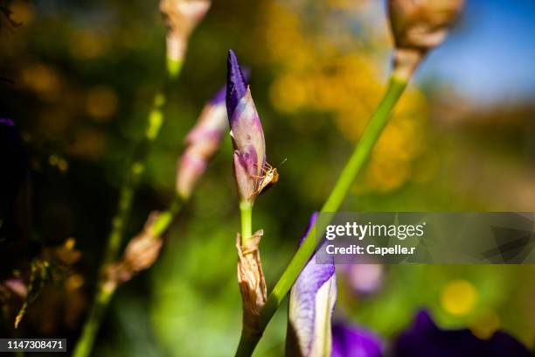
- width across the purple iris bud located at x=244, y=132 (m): 0.013
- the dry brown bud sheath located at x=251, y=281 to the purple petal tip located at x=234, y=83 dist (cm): 8.3
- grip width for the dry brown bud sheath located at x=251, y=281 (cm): 1.1
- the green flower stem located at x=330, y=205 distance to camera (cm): 30.2
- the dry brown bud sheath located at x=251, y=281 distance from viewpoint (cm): 30.1
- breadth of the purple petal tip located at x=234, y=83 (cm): 0.8
